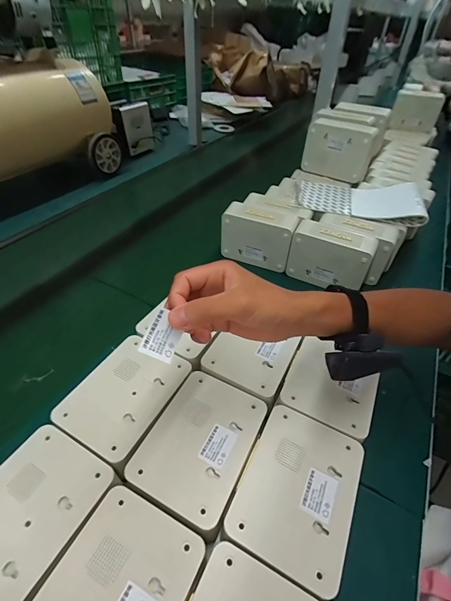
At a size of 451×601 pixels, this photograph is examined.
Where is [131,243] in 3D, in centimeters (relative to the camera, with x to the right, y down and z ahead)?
(-37.6, -22.9, 122.9)

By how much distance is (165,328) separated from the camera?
259mm

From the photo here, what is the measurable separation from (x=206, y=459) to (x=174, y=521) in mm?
59

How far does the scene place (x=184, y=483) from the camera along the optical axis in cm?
29.8

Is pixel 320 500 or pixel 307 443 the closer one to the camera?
pixel 320 500

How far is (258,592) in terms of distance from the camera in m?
0.246

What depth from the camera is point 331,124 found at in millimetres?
643

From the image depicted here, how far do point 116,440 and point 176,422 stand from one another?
0.064 meters

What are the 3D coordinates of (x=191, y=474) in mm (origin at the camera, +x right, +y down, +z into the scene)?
(-34, 171, 303)

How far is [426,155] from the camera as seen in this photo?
0.857m

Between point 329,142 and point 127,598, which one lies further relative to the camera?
point 329,142

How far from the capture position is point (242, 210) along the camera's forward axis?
0.575 meters

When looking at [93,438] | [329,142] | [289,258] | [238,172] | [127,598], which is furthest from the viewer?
[238,172]

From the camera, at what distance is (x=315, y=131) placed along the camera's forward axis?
657 mm

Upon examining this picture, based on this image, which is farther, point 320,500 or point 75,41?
point 75,41

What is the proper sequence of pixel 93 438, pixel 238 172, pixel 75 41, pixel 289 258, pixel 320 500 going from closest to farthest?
1. pixel 320 500
2. pixel 93 438
3. pixel 289 258
4. pixel 238 172
5. pixel 75 41

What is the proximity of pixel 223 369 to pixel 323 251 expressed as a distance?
28.5 centimetres

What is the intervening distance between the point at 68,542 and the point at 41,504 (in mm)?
42

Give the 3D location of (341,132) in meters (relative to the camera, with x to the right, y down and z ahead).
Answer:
(0.240, -0.346, 0.635)

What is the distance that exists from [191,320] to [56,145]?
2.684 ft

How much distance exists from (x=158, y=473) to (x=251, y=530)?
0.100 metres

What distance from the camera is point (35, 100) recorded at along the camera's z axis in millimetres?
725

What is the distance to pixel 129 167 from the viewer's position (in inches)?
39.04
